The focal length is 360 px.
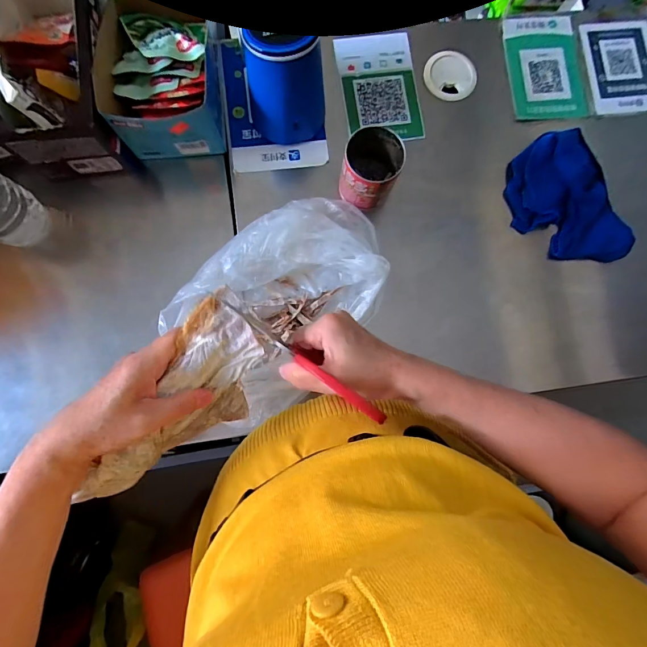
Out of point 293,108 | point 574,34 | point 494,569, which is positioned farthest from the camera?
point 574,34

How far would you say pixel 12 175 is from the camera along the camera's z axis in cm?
43.5

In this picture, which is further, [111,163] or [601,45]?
[601,45]

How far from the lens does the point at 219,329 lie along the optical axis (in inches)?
11.32

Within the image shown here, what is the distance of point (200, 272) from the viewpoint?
384mm

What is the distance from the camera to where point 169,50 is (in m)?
0.388

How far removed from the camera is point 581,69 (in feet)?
1.602

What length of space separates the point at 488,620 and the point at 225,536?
7.36 inches

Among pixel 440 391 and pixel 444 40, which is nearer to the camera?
pixel 440 391

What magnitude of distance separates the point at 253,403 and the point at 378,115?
392 mm

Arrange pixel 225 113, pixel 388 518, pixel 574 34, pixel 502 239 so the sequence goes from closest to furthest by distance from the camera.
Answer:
pixel 388 518
pixel 225 113
pixel 574 34
pixel 502 239

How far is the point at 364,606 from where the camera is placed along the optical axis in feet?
0.425

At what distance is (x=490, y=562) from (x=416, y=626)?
0.119 ft

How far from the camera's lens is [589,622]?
0.391 feet

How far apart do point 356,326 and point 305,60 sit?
0.894 feet

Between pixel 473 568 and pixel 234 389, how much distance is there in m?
0.237

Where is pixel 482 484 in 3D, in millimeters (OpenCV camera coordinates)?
(110, 111, 248)

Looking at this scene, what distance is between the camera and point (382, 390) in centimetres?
29.1

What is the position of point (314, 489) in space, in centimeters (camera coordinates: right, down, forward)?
(-0.6, 10.9, 23.6)

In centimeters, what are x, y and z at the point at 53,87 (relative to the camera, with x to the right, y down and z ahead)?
(-28.7, -25.2, 38.1)

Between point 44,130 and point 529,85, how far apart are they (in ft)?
1.895

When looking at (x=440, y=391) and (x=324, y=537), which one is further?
(x=440, y=391)

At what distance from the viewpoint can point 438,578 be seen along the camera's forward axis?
0.132 meters
